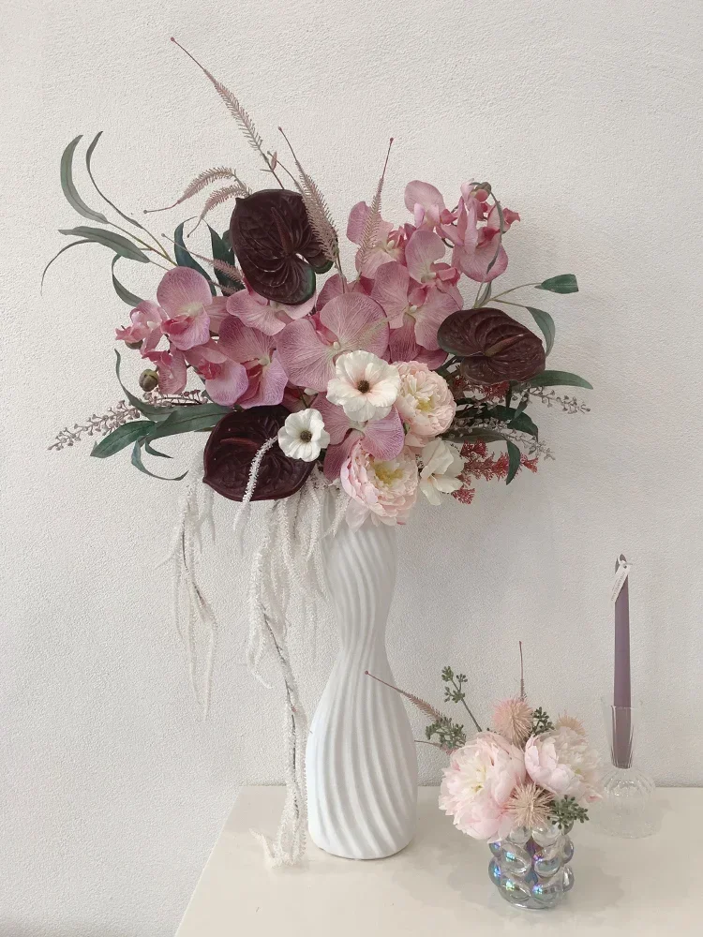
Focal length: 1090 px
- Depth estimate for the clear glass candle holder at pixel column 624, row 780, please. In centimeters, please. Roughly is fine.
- The camera sees the clear glass candle holder at pixel column 624, row 780 at a depth of 146 cm.
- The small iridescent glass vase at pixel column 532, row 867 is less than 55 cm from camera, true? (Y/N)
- N.
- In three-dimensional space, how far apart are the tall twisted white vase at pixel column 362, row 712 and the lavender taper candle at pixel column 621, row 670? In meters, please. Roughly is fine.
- The distance of the tall twisted white vase at pixel column 362, row 712 from the lavender taper candle at pixel column 621, row 670 is about 0.34 m.
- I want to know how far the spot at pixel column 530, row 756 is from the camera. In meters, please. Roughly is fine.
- Measured from the camera, the spot at pixel column 530, row 756 is 1.27 m away.
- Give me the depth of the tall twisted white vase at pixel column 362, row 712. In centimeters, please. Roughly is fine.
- The tall twisted white vase at pixel column 362, row 712 appears at a camera distance of 140 cm.
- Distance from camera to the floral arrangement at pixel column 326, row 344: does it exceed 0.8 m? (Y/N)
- Y.
